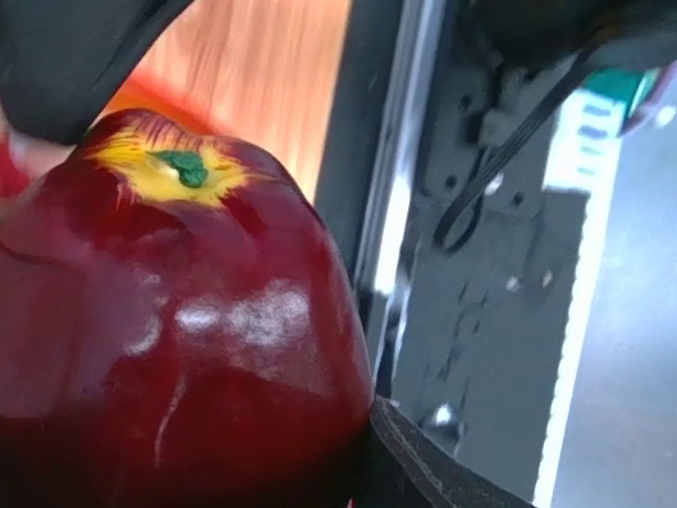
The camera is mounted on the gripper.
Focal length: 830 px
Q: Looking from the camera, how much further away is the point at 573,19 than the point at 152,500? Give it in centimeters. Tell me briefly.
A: Something like 24.7cm.
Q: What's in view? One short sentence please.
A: A shiny dark red apple by black gripper parts, a wood-grain surface, a metal rail, a dark panel with a cable, and a pale grey area.
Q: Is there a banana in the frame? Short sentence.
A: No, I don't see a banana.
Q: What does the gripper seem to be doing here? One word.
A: Grasping
